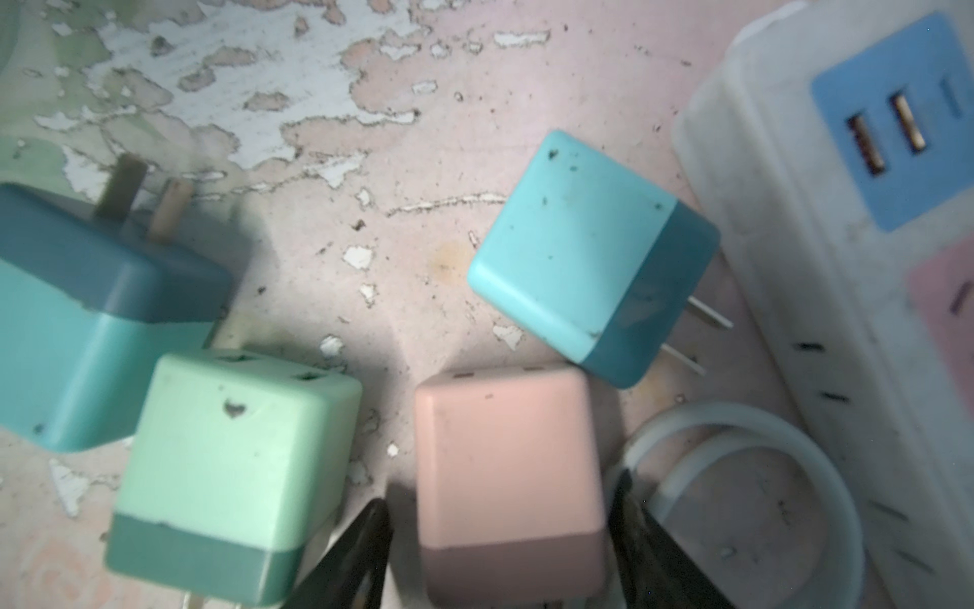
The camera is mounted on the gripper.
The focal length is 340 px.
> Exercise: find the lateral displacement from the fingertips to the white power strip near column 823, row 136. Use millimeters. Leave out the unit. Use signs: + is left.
-68
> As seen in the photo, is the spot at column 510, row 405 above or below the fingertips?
above
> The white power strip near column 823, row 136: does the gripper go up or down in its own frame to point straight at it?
up
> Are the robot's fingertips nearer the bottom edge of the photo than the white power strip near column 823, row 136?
yes
